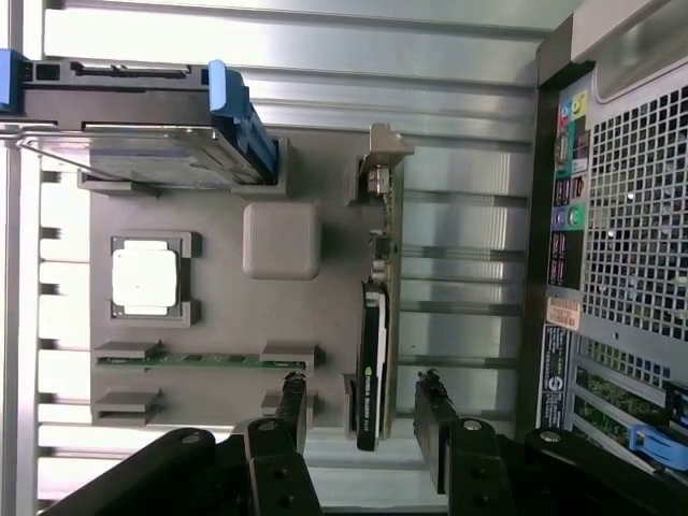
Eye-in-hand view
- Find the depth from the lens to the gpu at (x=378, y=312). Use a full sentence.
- Looking through the camera, the gpu at (x=378, y=312) is about 22.5 cm away.
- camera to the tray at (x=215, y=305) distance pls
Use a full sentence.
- The tray at (x=215, y=305) lies at roughly 29.6 cm from the camera.
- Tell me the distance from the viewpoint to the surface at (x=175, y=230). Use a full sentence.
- Measured from the camera, the surface at (x=175, y=230) is 29.2 cm away.
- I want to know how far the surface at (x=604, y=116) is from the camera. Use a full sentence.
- The surface at (x=604, y=116) sits 23.7 cm from the camera.
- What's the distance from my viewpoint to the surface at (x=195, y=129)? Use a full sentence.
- The surface at (x=195, y=129) lies at roughly 14.7 cm from the camera.
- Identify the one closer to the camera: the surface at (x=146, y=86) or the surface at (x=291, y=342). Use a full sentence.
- Of the surface at (x=146, y=86) and the surface at (x=291, y=342), the lower depth value goes to the surface at (x=146, y=86).
